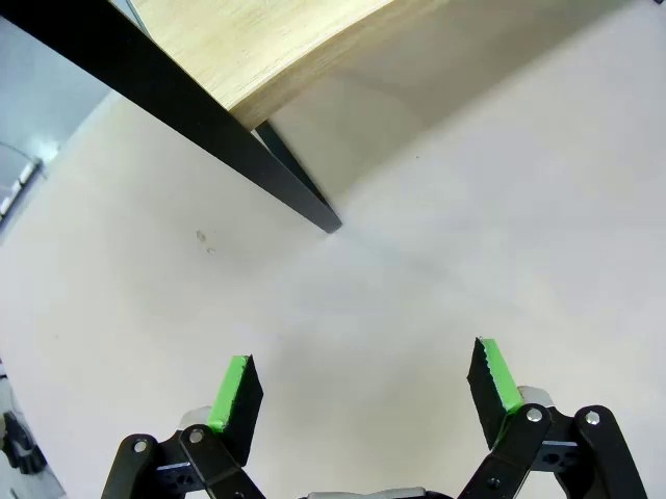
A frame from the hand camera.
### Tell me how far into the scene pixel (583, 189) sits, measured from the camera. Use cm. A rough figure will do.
22

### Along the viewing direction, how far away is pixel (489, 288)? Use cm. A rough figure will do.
23

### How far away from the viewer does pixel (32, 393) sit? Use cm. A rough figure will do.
28

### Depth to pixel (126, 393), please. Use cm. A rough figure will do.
26

